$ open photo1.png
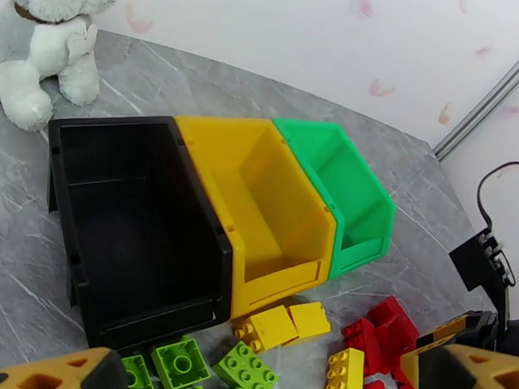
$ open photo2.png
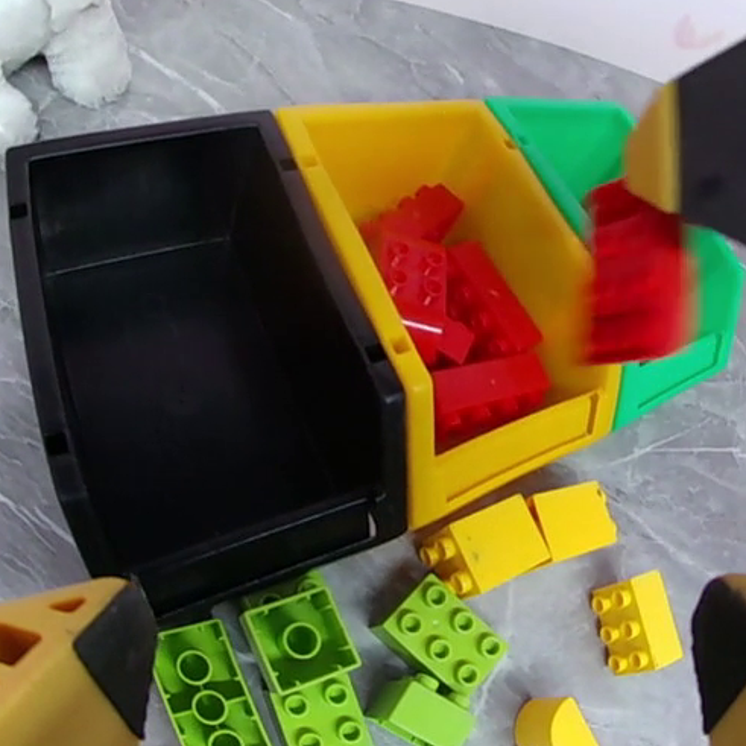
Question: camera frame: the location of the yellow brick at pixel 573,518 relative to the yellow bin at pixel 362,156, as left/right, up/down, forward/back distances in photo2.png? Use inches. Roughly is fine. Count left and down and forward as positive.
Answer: [-4, 7, -2]

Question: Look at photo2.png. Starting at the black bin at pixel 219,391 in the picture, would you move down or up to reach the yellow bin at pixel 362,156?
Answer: up

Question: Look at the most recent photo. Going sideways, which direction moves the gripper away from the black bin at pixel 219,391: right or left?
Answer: right

